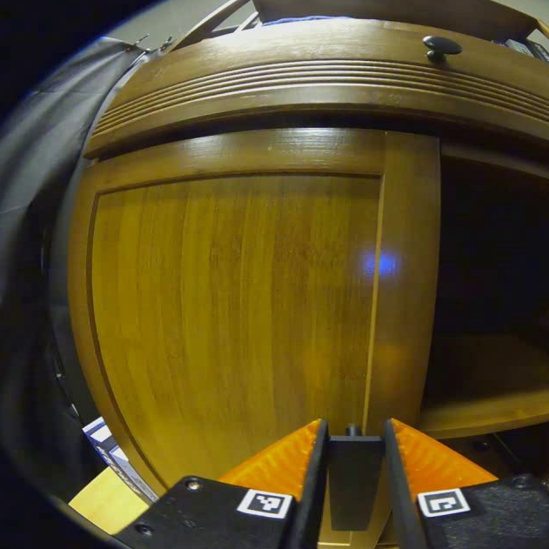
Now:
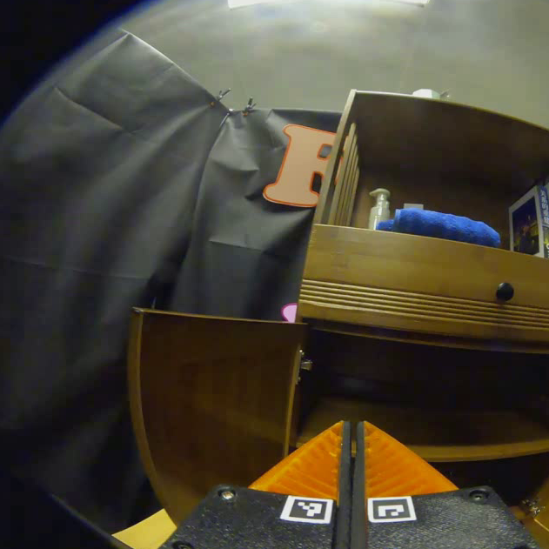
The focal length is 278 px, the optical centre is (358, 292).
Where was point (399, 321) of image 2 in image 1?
[209, 106]
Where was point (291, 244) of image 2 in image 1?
hidden
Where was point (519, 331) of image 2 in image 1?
[501, 114]
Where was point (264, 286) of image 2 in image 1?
hidden
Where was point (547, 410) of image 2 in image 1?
out of view
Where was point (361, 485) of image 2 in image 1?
on the gripper
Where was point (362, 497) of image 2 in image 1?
on the gripper
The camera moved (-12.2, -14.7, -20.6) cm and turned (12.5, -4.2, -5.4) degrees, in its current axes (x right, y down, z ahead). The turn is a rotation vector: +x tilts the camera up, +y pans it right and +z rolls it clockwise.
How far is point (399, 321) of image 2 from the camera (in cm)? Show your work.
Match in image 1: (209, 106)
Lens distortion: too large to triangulate
Depth by eye ≈ 35.0 cm
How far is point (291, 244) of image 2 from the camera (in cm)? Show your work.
Match in image 1: hidden, so can't triangulate
Depth by eye ≈ 74.1 cm
